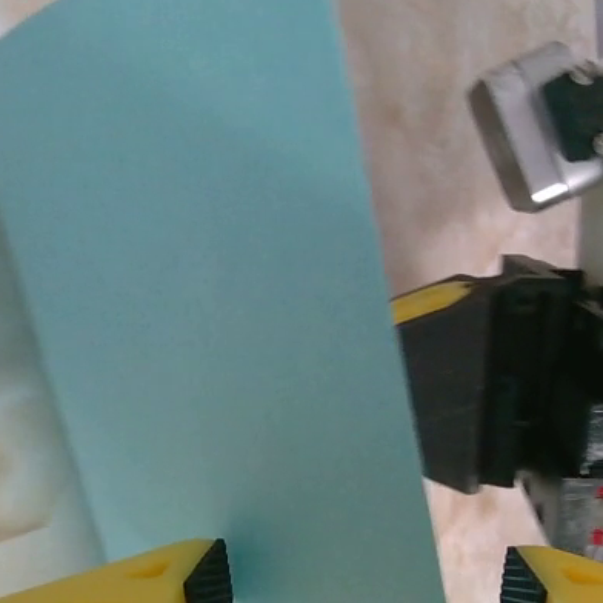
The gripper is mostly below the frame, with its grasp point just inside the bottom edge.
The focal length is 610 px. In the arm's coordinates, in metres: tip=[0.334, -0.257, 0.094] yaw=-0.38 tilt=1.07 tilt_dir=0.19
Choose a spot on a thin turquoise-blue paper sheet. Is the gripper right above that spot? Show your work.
Thin turquoise-blue paper sheet: pixel (168, 131)
Going straight down, the gripper lands at: (367, 573)
Gap right in the picture ≈ -0.024 m
Gap up in the picture ≈ 0.066 m
Picture right, in the arm's axes = (cos(yaw), sin(yaw)) = (cos(-0.38), sin(-0.38)) = (0.929, -0.371)
Picture up, in the arm's axes = (-sin(yaw), cos(yaw)) = (0.371, 0.929)
Move = gap right × picture right + gap up × picture up = -0.024 × (0.929, -0.371) + 0.066 × (0.371, 0.929) = (0.002, 0.070) m
Goal = tip + move = (0.334, -0.257) + (0.002, 0.070) = (0.336, -0.187) m
Distance to move = √(0.002² + 0.070²) = 0.070 m
Lined up (within 0.02 m)? 0.070 ≥ 0.02, so no
